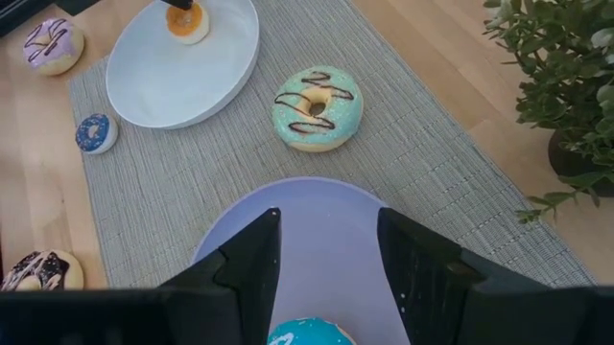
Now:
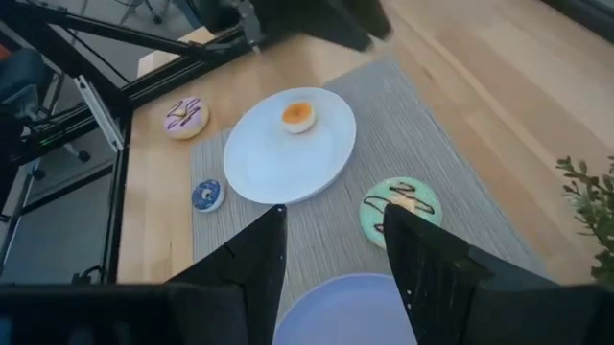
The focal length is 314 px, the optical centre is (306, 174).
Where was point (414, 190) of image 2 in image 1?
[330, 77]
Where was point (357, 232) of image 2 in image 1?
[274, 139]
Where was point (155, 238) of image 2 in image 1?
[43, 196]
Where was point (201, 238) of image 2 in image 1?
[98, 184]
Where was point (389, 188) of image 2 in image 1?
[301, 80]
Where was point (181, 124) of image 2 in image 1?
[46, 53]
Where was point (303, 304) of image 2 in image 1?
[221, 228]
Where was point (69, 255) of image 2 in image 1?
out of view
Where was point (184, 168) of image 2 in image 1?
[64, 109]
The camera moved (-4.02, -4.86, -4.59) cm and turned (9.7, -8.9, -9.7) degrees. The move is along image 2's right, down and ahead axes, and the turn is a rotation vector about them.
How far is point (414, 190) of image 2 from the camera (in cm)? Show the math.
Same point in image 1: (330, 77)
Lens distortion: small
Corrected for the turn = (330, 77) rotated by (-9.7, 8.9, 9.7) degrees = (390, 140)
Parallax in y = 140 - 190 = -50 px
Pixels from centre = 140 - 174 = -34 px
Depth = (focal length * move down - pixels from centre * move ahead) / parallax = (314 * (-4.86) - (-34) * (-4.59)) / (-50) = (-1526.04 - 156.06) / (-50) = -1682.1 / (-50) = 33.6 cm
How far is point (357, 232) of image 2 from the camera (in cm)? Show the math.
Same point in image 1: (274, 139)
Lens distortion: small
Corrected for the turn = (274, 139) rotated by (-9.7, 8.9, 9.7) degrees = (325, 191)
Parallax in y = 191 - 232 = -41 px
Pixels from centre = 191 - 174 = 17 px
Depth = (focal length * move down - pixels from centre * move ahead) / parallax = (314 * (-4.86) - 17 * (-4.59)) / (-41) = (-1526.04 - (-78.03)) / (-41) = -1448.01 / (-41) = 35.3 cm
